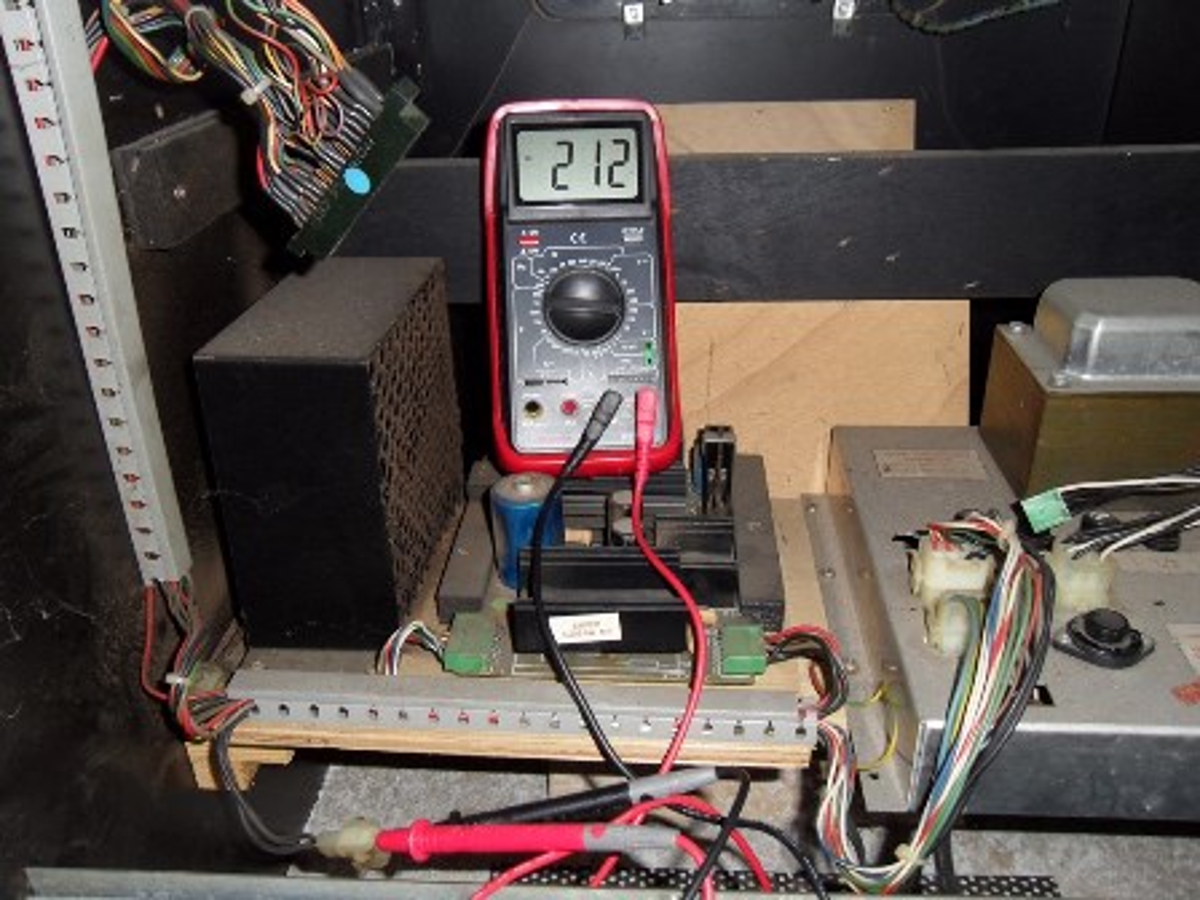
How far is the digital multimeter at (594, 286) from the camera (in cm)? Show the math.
Edges: (570, 100), (589, 476)
True span ~ 20.0 cm
Apparent span = sqrt((589 - 570)**2 + (476 - 100)**2) = 376 px
Focal length ~ 970 px
Depth = focal length * true span / apparent span = 970 * 20.0 / 376 = 51.6 cm
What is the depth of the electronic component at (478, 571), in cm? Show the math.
Edges: (450, 546), (780, 553)
True span ~ 17.8 cm
Apparent span = sqrt((780 - 450)**2 + (553 - 546)**2) = 330 px
Depth = focal length * true span / apparent span = 970 * 17.8 / 330 = 52.3 cm
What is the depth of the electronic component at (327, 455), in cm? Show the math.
Edges: (330, 258), (371, 649)
True span ~ 19.9 cm
Apparent span = sqrt((371 - 330)**2 + (649 - 258)**2) = 393 px
Depth = focal length * true span / apparent span = 970 * 19.9 / 393 = 49.1 cm
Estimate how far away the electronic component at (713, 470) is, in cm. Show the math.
Edges: (715, 425), (708, 515)
True span ~ 5.1 cm
Apparent span = sqrt((715 - 708)**2 + (515 - 425)**2) = 90 px
Depth = focal length * true span / apparent span = 970 * 5.1 / 90 = 55.0 cm
